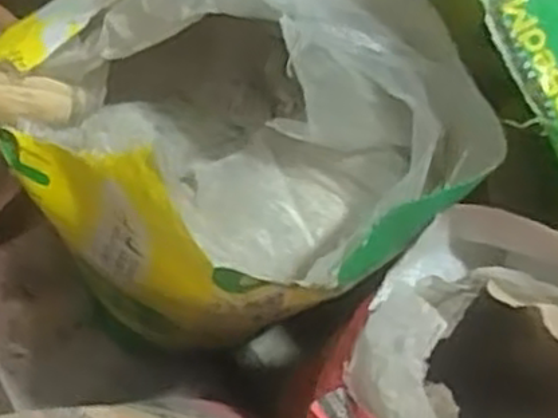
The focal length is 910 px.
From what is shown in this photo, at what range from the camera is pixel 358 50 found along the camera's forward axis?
0.523m

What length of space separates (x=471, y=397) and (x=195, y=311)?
213mm

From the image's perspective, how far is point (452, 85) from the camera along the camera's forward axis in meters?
0.550

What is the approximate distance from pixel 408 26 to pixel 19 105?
0.835ft

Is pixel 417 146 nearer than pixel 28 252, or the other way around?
pixel 417 146

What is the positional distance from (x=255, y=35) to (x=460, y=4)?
0.519 ft

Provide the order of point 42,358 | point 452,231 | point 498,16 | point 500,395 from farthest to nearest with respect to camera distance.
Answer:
point 42,358
point 500,395
point 452,231
point 498,16

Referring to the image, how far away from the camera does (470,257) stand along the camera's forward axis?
60.3 cm

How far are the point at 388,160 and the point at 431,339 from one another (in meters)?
0.141

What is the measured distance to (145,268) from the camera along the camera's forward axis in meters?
0.612

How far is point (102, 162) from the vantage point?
1.800 feet

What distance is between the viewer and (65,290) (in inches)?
37.61

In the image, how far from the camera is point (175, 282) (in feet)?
1.980

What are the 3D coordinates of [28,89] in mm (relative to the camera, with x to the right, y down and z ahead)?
(-165, -79, 591)

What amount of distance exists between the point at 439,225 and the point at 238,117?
0.211 metres

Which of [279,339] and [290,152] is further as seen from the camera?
[279,339]

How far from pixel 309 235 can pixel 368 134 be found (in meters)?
0.079

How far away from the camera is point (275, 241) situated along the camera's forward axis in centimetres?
60.2

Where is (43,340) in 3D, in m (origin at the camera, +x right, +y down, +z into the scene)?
(-0.249, 0.140, 0.950)

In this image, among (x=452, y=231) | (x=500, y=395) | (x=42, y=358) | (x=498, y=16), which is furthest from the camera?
(x=42, y=358)

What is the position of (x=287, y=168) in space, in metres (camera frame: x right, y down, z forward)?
(0.006, -0.028, 0.627)

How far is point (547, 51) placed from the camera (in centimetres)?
50.6
